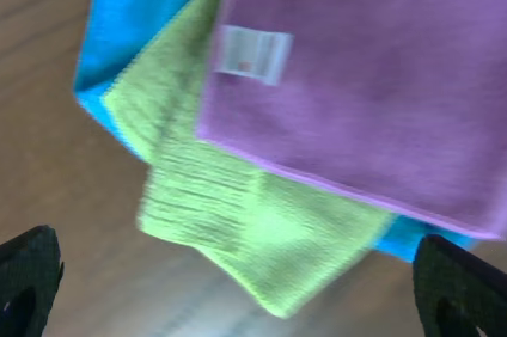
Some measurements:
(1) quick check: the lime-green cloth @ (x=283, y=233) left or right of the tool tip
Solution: right
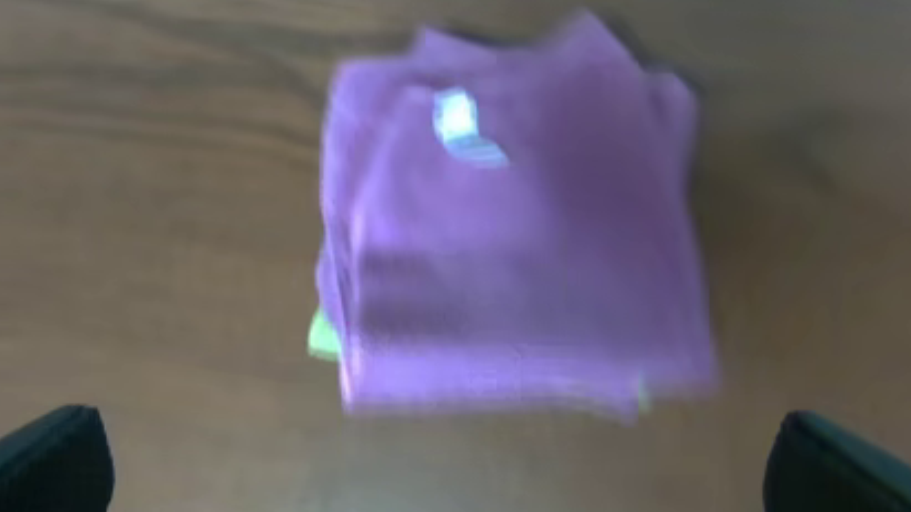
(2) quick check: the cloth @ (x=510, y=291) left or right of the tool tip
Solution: right
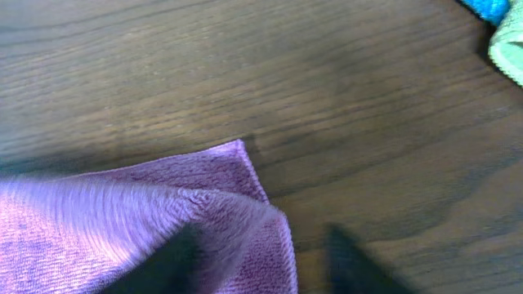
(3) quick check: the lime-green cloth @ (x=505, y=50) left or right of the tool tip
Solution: right
